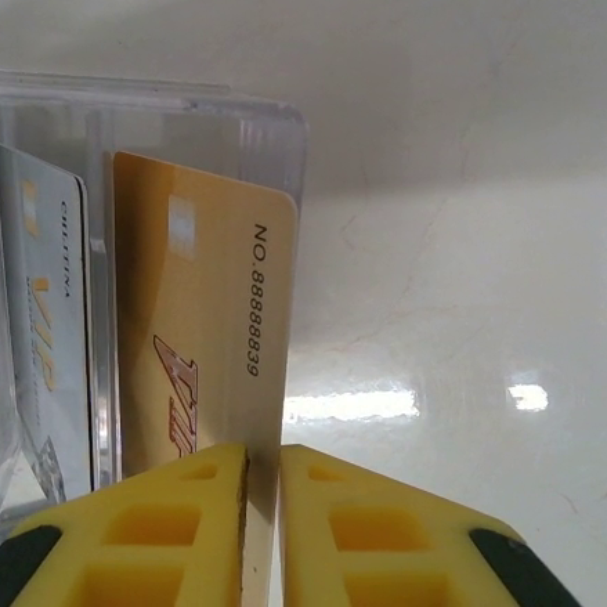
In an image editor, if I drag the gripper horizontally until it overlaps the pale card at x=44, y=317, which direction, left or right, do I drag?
left
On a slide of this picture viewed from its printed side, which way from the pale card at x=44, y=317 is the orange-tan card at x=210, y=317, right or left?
right
